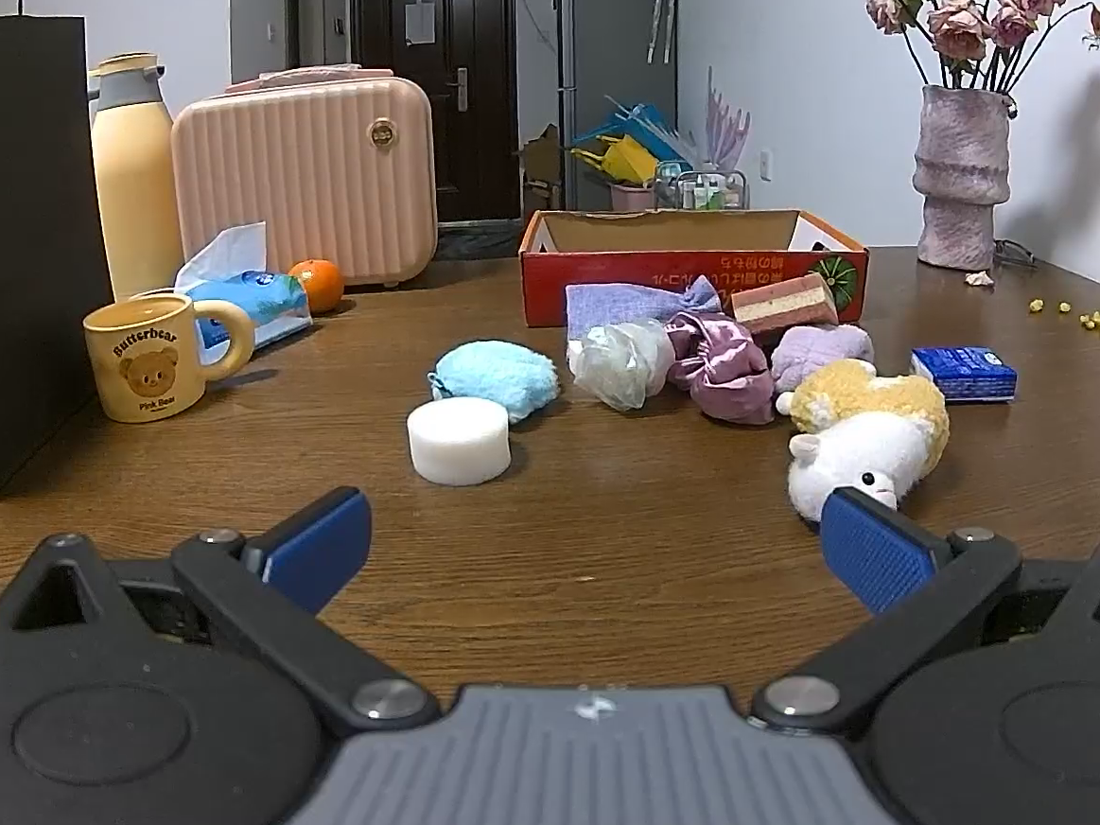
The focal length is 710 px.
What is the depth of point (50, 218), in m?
0.434
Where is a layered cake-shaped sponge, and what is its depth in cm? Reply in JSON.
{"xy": [784, 300], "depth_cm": 50.9}
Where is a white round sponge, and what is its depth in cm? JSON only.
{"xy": [458, 440], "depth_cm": 38.8}
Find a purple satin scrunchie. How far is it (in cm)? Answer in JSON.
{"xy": [720, 364], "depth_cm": 44.6}
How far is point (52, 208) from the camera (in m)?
0.437
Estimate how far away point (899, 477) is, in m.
0.335
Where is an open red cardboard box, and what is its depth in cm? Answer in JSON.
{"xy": [687, 259], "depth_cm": 63.4}
